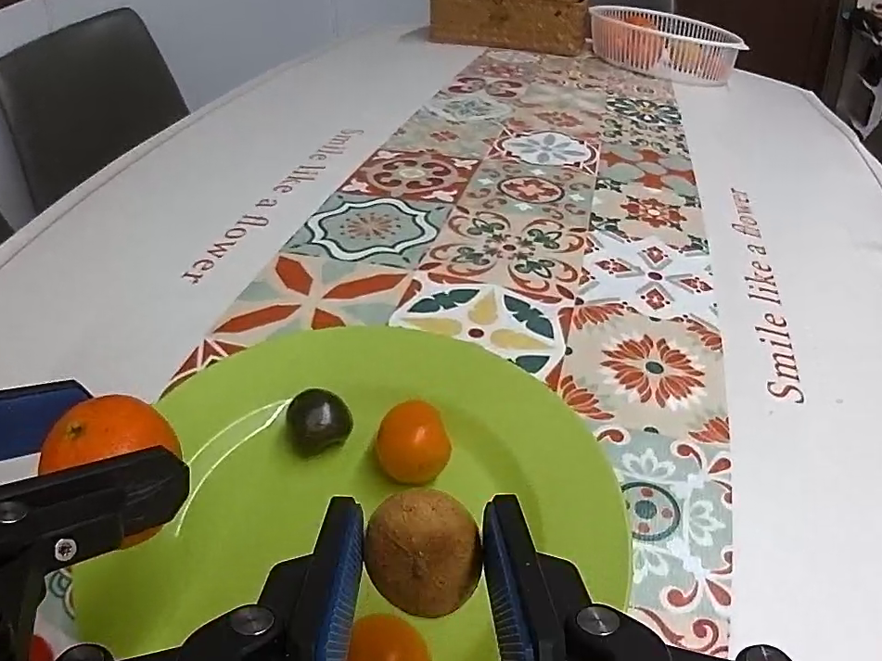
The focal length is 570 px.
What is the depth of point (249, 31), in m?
1.32
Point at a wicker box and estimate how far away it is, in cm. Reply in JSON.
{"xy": [468, 12], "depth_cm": 80.1}
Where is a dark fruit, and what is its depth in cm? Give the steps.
Position in the image: (319, 423)
Edge pixels: (305, 390), (329, 448)
Size in pixels = √((329 − 305)² + (448 − 390)²) = 63 px
Real size ≈ 2.7 cm
Distance from the camera = focal length × real size ÷ size in pixels = 570 × 2.7 ÷ 63 = 24.4 cm
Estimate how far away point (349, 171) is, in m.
0.47
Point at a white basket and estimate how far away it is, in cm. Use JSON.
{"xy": [644, 42], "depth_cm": 68.7}
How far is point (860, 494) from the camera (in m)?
0.22
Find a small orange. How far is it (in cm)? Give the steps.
Position in the image: (412, 448)
Edge pixels: (376, 458), (444, 430)
Size in pixels = √((444 − 376)² + (458 − 430)²) = 74 px
Real size ≈ 2.9 cm
Distance from the camera = focal length × real size ÷ size in pixels = 570 × 2.9 ÷ 74 = 22.3 cm
